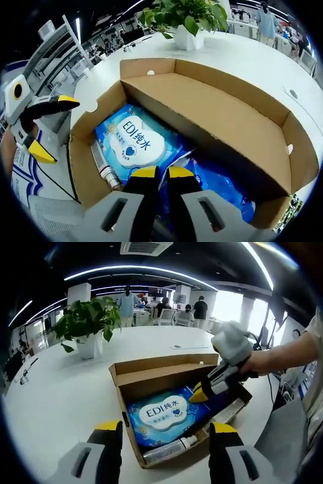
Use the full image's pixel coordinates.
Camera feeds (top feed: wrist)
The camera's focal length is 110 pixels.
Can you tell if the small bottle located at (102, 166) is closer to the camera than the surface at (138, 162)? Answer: No
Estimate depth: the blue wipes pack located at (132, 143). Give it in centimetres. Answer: 15.3 centimetres
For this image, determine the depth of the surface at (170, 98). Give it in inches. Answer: 4.8 inches
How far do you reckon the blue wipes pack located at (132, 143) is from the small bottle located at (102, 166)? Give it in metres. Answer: 0.077 metres
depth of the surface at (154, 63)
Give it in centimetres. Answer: 21.9 centimetres
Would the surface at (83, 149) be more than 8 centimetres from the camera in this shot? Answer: Yes
